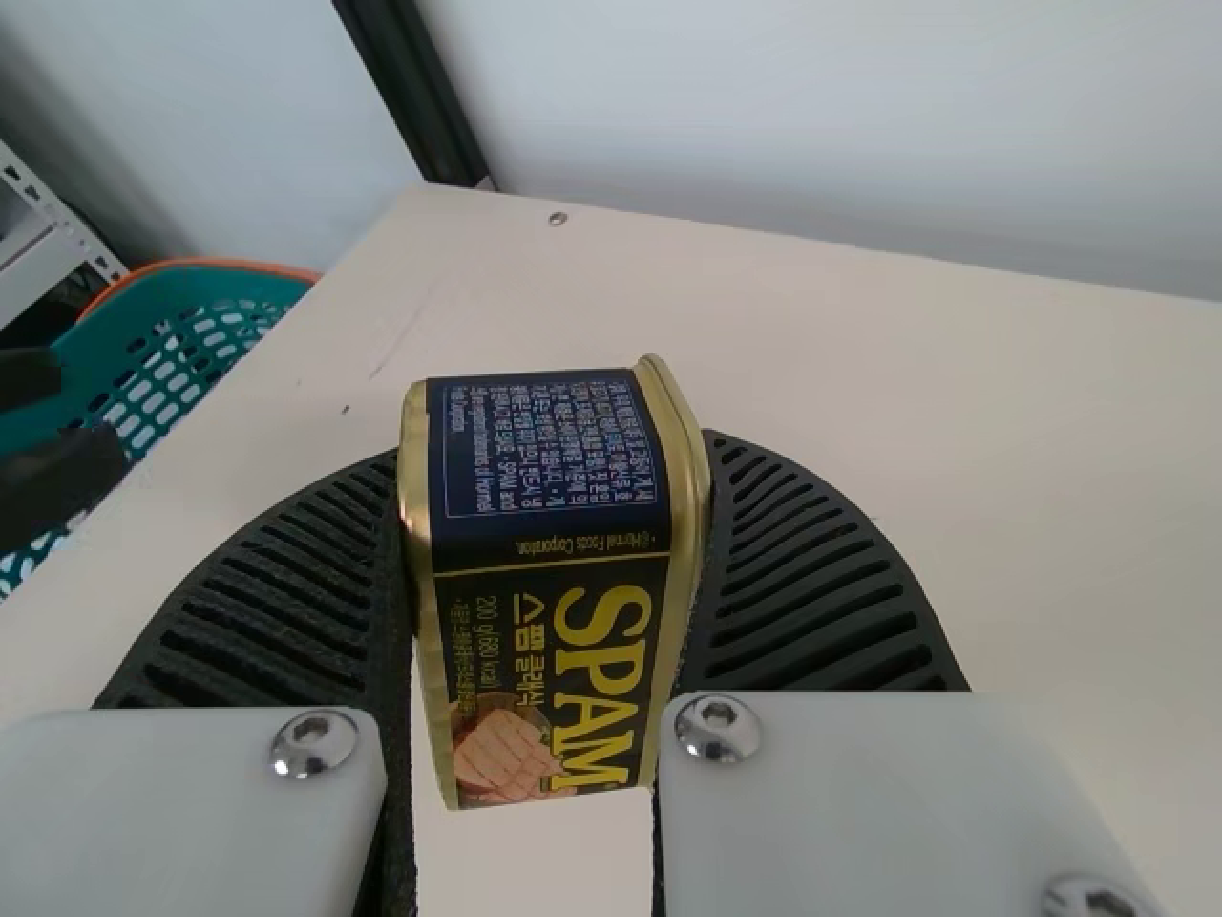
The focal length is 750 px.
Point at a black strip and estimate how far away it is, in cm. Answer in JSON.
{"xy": [388, 29], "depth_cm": 54.3}
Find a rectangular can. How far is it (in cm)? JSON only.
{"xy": [554, 488], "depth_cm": 10.9}
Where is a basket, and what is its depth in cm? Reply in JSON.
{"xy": [176, 323], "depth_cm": 79.3}
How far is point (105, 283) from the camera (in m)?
1.110
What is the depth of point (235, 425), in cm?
52.1
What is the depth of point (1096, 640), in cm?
29.9
